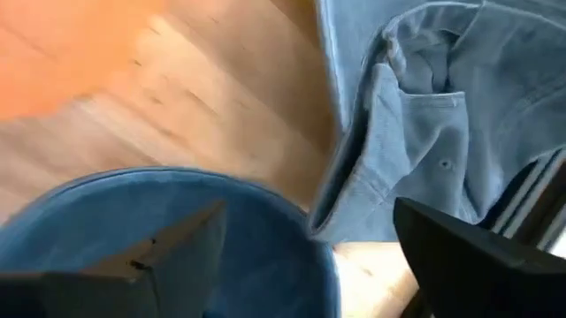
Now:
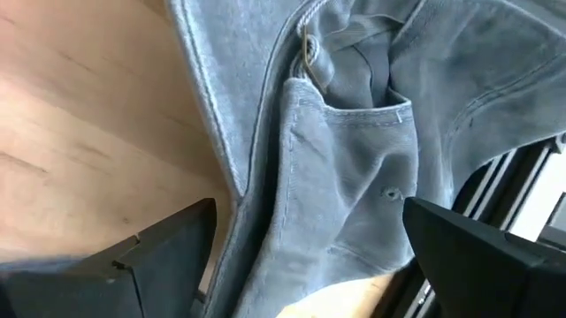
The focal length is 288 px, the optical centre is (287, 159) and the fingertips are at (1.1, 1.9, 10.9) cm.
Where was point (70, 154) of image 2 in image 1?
[231, 105]
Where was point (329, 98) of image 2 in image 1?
[401, 82]
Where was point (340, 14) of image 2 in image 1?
[413, 26]
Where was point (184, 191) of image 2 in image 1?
[289, 142]
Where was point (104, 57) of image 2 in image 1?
[260, 49]
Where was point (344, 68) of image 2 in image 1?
[412, 69]
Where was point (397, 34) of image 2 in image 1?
[454, 43]
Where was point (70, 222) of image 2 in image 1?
[221, 149]
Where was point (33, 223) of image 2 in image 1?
[204, 146]
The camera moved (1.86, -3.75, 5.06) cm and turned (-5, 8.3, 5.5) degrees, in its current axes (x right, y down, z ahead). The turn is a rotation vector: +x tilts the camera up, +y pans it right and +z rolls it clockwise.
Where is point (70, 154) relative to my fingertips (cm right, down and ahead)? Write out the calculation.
Match in image 1: (231, 105)
Lens distortion: small
With the camera's turn undone = (231, 105) rotated by (5, -8.3, -5.5) degrees = (178, 84)
Shift in x = 178 - 70 = 108 px
Pixels from centre = 178 - 287 = -109 px
Depth = (focal length × move right - pixels from centre × move ahead) / shift = (288 × 1.86 - (-109) × 5.06) / 108 = (535.68 - (-551.54)) / 108 = 1087.22 / 108 = 10.1 cm
Right of the camera = (x - centre x) × depth / focal length = (70 - 287) × 10.1 / 288 = -7.6 cm
Down from the camera = (y - centre y) × depth / focal length = (154 - 159) × 10.1 / 288 = -0.2 cm
Offset = (right, down, depth) - fingertips = (-7.6, -0.2, 10.1) - (1.1, 1.9, 10.9) = (-8.7, -2.1, -0.8) cm
Would closing now pinch that exact spot? no
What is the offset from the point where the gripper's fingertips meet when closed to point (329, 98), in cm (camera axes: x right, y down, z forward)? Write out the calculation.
Match in image 1: (401, 82)
Lens distortion: small
With the camera's turn undone = (401, 82) rotated by (5, -8.3, -5.5) degrees = (349, 50)
Shift in y = 50 - 98 = -48 px
Pixels from centre = 50 - 159 = -109 px
Depth = (focal length × move down - pixels from centre × move ahead) / shift = (288 × (-3.75) - (-109) × 5.06) / (-48) = (-1080 - (-551.54)) / (-48) = -528.46 / (-48) = 11.0 cm
Right of the camera = (x - centre x) × depth / focal length = (329 - 287) × 11.0 / 288 = 1.6 cm
Down from the camera = (y - centre y) × depth / focal length = (98 - 159) × 11.0 / 288 = -2.3 cm
Offset = (right, down, depth) - fingertips = (1.6, -2.3, 11.0) - (1.1, 1.9, 10.9) = (0.5, -4.2, 0.1) cm
Would closing now pinch that exact spot? no
